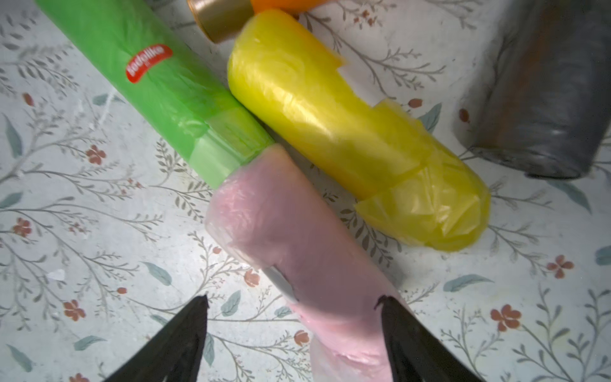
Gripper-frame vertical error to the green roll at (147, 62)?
up 3.6in
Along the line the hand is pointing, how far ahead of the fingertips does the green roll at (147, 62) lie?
2.3in
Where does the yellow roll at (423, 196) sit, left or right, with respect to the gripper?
right
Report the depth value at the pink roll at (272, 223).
4.1in
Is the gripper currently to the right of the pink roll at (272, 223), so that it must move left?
yep
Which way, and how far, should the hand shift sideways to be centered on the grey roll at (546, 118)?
right 4.6in
